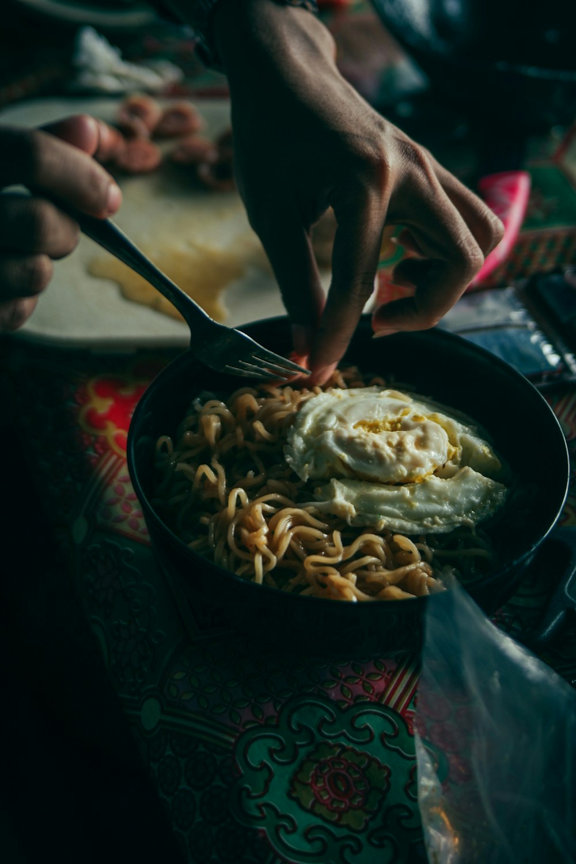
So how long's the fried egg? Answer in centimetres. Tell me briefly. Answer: Around 9.3 cm long.
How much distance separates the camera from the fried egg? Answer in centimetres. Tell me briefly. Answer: Roughly 37.6 cm.
